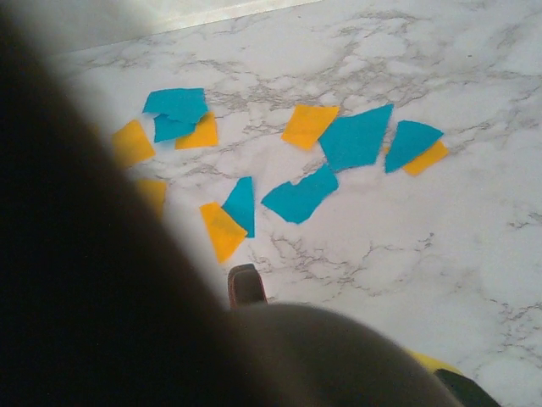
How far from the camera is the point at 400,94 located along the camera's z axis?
363 millimetres

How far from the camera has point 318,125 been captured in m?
0.366

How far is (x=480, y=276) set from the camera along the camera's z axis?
275mm

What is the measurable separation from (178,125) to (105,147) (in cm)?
9.9

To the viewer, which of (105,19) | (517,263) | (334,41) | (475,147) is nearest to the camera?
(517,263)

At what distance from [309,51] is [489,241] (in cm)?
29.5

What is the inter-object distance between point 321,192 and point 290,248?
0.065m

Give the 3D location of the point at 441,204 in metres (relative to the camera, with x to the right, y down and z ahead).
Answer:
(0.158, -0.001, 0.306)

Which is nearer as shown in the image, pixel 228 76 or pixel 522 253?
pixel 522 253

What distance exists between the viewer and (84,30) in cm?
47.7

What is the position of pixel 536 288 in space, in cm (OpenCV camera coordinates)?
(21.2, 6.6, 26.4)

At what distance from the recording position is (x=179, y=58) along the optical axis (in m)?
0.456

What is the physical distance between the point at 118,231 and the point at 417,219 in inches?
11.96

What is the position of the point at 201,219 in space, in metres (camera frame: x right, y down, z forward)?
(-0.072, 0.013, 0.347)

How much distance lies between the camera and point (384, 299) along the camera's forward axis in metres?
0.282

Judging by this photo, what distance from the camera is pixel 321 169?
34.4cm

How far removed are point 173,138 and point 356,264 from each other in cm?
25.3

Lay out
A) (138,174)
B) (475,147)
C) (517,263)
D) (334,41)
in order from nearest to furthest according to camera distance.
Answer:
(517,263), (475,147), (138,174), (334,41)

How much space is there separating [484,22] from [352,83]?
0.169 metres

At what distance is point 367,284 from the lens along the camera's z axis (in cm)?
29.0

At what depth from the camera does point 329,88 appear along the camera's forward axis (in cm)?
38.5

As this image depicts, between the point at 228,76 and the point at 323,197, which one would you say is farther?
the point at 228,76

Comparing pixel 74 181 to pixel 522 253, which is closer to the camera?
pixel 522 253
